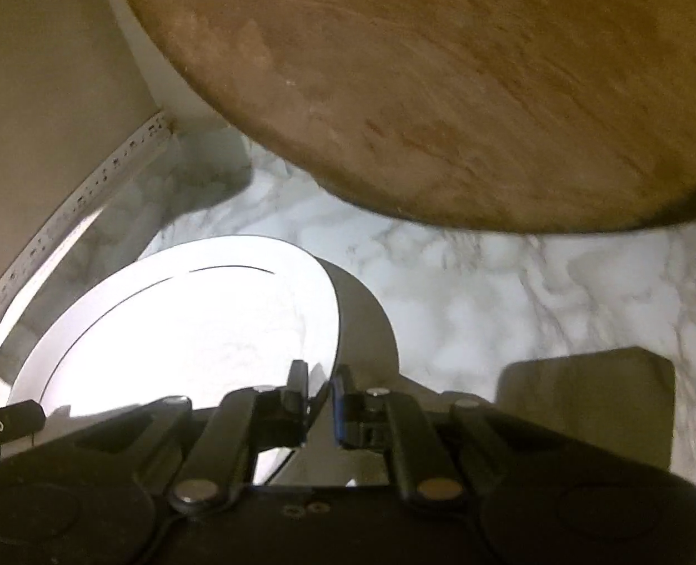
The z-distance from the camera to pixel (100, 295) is 20.5 cm.
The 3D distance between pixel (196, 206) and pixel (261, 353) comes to 20.8 cm.
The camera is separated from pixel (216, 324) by 19.2 cm.
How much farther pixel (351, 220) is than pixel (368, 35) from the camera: 12.0 cm.
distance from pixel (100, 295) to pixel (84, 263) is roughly 8.0 cm
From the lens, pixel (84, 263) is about 26.1 cm away.
